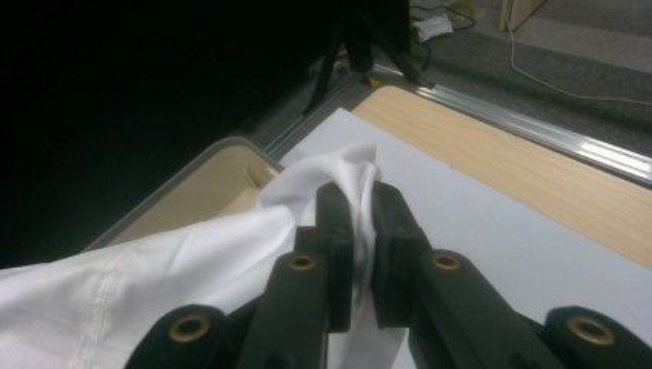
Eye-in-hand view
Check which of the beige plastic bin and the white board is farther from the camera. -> the beige plastic bin
